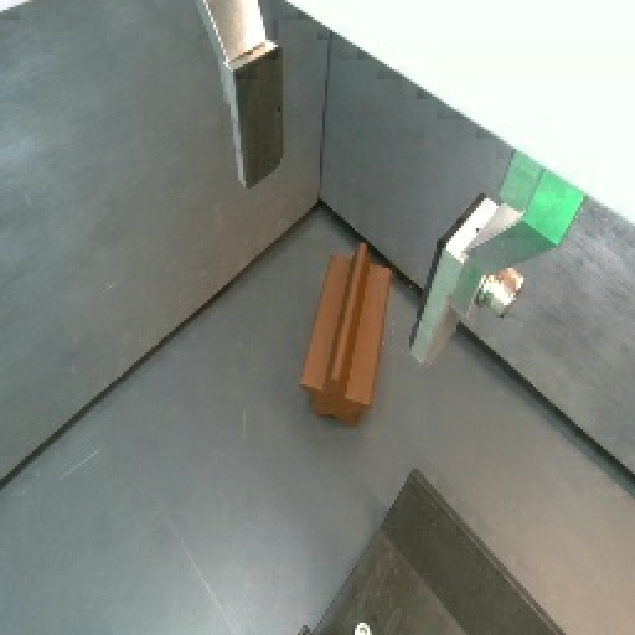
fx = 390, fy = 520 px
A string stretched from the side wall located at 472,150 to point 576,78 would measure 30 centimeters.
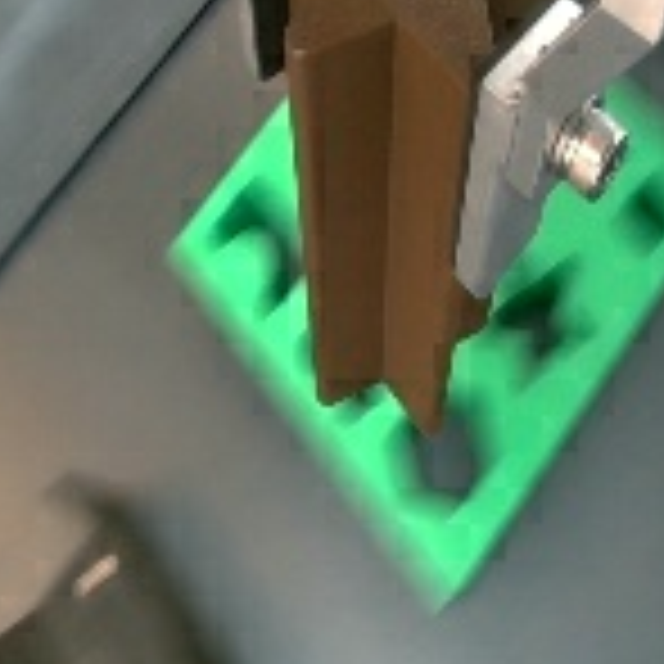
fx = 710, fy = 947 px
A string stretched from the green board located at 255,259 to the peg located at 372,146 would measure 29 centimeters.
